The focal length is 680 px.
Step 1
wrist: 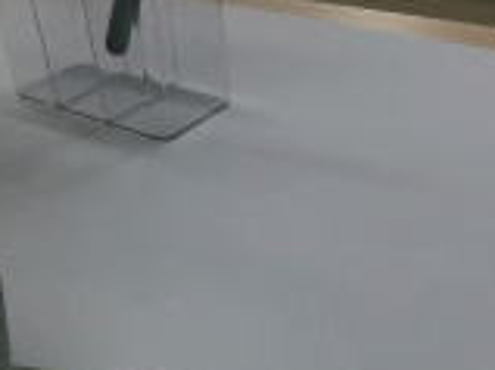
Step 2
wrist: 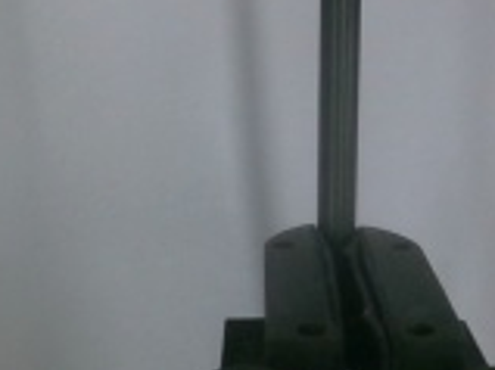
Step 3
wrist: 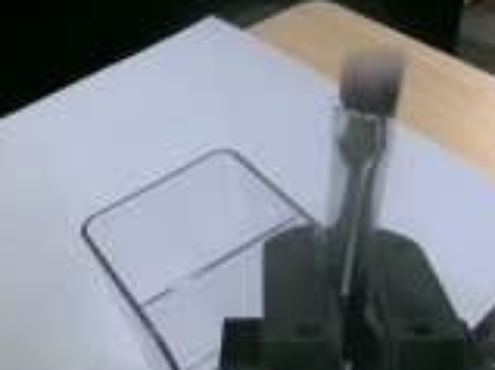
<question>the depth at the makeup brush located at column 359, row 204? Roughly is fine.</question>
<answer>9 cm</answer>
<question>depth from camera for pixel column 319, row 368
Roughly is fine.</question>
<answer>8 cm</answer>
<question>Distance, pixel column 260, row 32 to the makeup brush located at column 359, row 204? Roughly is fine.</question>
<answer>50 cm</answer>
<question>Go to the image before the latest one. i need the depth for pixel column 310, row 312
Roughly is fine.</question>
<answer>8 cm</answer>
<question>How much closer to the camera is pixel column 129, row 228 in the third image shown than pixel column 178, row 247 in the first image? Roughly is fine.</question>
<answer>4 cm</answer>
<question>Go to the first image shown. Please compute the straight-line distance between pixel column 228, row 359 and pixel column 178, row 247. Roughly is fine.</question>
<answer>7 cm</answer>
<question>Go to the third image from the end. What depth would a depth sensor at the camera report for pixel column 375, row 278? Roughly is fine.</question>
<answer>25 cm</answer>
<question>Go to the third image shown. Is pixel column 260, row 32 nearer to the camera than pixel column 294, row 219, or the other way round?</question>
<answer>pixel column 294, row 219</answer>
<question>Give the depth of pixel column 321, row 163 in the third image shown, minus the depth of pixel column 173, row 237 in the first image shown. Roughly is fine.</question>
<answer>10 cm</answer>
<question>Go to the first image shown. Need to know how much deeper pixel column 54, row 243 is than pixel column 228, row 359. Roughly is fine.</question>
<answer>6 cm</answer>
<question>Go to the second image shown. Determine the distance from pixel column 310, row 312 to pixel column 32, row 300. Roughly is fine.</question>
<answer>10 cm</answer>
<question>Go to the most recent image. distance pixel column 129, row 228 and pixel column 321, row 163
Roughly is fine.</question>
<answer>17 cm</answer>
